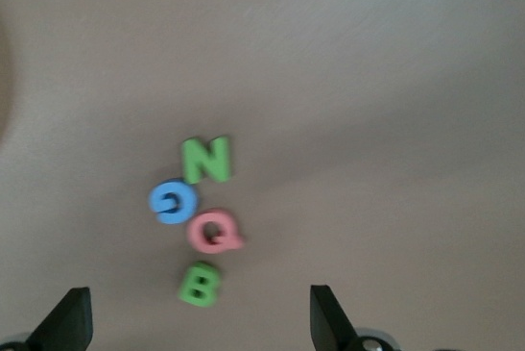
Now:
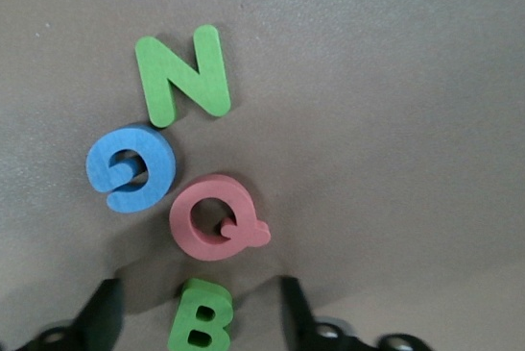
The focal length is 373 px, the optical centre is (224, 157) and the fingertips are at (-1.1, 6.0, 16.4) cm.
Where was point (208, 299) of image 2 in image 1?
[204, 273]
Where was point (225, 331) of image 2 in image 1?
[213, 291]
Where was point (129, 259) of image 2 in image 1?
[163, 246]
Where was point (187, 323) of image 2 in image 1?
[191, 284]
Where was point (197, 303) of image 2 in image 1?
[197, 275]
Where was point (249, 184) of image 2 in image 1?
[234, 215]
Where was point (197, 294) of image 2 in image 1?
[198, 270]
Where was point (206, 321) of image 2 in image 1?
[202, 285]
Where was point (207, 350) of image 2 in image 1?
[201, 300]
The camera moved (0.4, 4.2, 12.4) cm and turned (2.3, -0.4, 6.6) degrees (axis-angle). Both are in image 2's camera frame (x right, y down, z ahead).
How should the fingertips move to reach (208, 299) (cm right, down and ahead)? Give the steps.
Match in image 1: (204, 273)
Lens distortion: small, but the shift is too small to rely on once the turn is undone
Estimated depth ≈ 14.7 cm
Right of the camera = (x - centre x) * depth / focal length = (208 - 224) * 14.7 / 373 = -0.6 cm
Down from the camera = (y - centre y) * depth / focal length = (299 - 157) * 14.7 / 373 = 5.6 cm
Offset = (right, down, depth) - fingertips = (-0.6, 5.6, 14.7) - (-1.1, 6.0, 16.4) = (0.5, -0.4, -1.7) cm
Would the fingertips close on that exact spot? yes
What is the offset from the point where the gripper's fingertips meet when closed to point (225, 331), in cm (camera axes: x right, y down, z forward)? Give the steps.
Match in image 1: (213, 291)
Lens distortion: small, but the shift is too small to rely on once the turn is undone
Estimated depth ≈ 14.9 cm
Right of the camera = (x - centre x) * depth / focal length = (225 - 224) * 14.9 / 373 = 0.0 cm
Down from the camera = (y - centre y) * depth / focal length = (331 - 157) * 14.9 / 373 = 7.0 cm
Offset = (right, down, depth) - fingertips = (0.0, 7.0, 14.9) - (-1.1, 6.0, 16.4) = (1.1, 1.0, -1.5) cm
Would the fingertips close on that exact spot? yes
